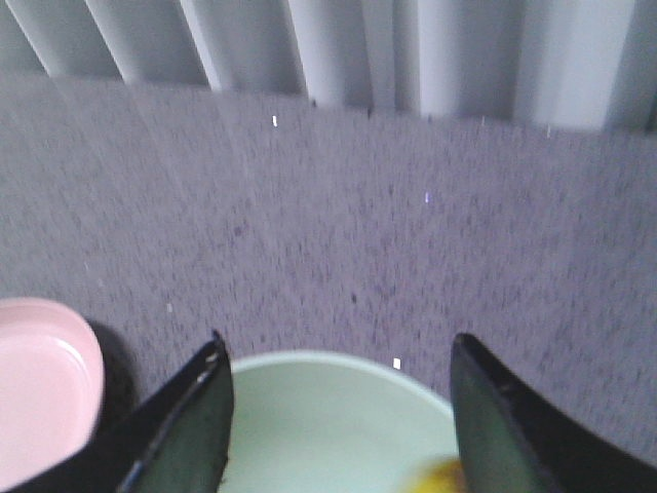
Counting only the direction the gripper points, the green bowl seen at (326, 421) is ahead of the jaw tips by 8.9 centimetres.
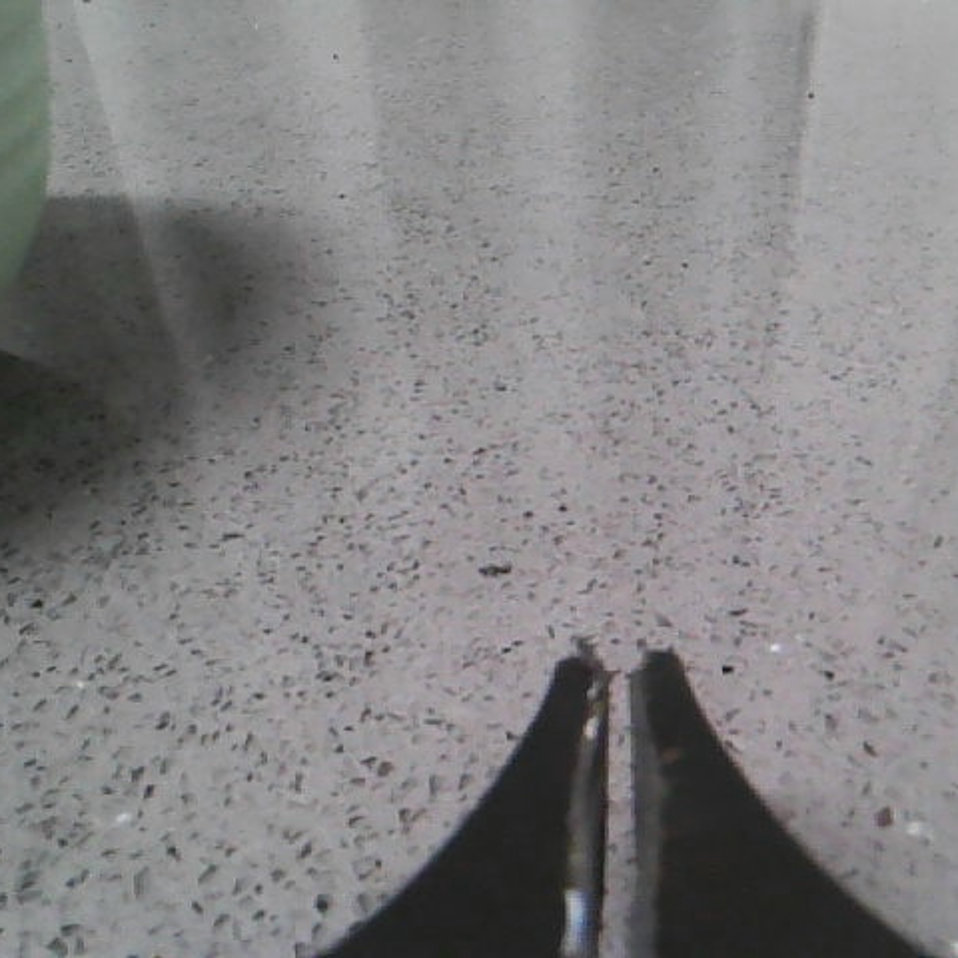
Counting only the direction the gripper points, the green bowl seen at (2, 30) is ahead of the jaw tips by 10.6 centimetres.
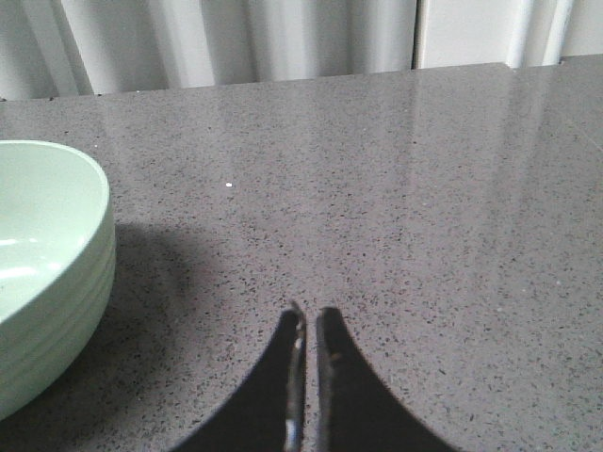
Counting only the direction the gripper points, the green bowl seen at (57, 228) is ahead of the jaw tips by 19.7 centimetres.
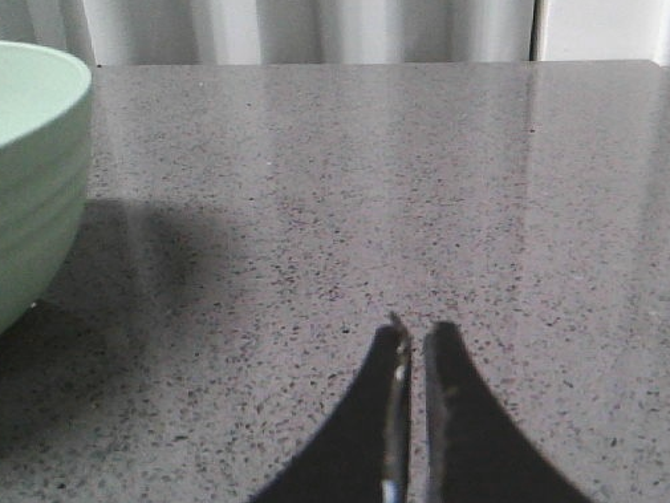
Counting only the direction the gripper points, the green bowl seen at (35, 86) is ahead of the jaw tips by 19.1 centimetres.
